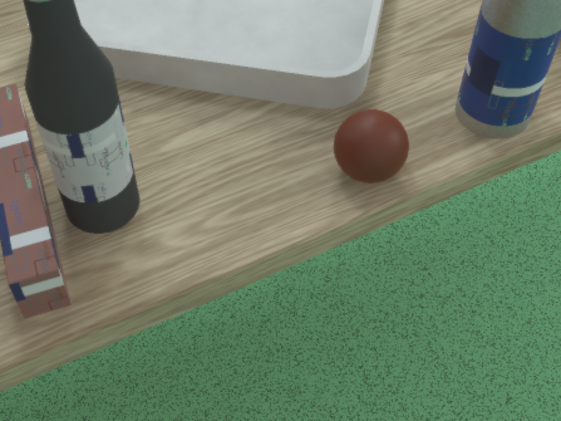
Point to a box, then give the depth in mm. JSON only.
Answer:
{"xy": [20, 204], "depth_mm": 572}

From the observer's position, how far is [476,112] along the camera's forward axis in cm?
66.4

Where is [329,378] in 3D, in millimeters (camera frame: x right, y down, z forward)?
(79, 280, 1380)

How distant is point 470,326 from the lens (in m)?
1.445

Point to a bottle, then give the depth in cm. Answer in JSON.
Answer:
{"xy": [74, 99], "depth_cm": 50.3}

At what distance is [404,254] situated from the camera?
1.530m

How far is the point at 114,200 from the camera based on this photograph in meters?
0.593

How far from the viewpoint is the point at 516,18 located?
58.1cm

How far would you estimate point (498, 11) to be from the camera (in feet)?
1.926

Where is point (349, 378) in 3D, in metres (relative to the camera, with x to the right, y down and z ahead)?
(0.112, 0.279, 1.381)

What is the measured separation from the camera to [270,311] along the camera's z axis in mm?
1454

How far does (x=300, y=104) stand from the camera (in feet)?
2.291
